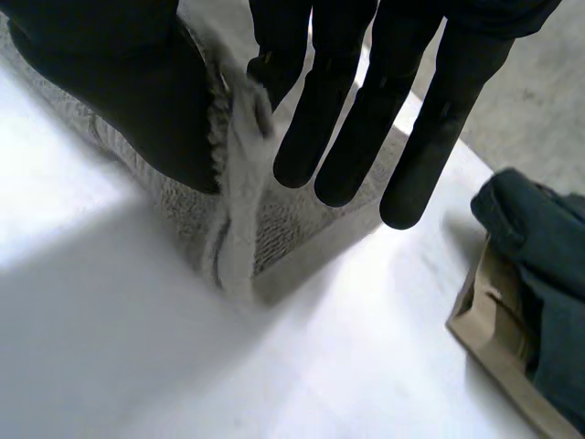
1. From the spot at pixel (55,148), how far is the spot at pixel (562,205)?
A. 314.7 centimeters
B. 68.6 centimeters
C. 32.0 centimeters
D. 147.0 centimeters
C
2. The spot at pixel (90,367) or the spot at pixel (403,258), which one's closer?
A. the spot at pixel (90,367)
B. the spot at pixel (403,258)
A
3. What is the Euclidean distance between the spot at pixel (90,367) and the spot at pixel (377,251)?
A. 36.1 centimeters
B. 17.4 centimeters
B
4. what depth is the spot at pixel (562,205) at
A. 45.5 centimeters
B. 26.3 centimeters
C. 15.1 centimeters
B
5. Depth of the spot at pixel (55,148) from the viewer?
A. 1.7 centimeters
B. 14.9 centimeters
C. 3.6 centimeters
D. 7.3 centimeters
B
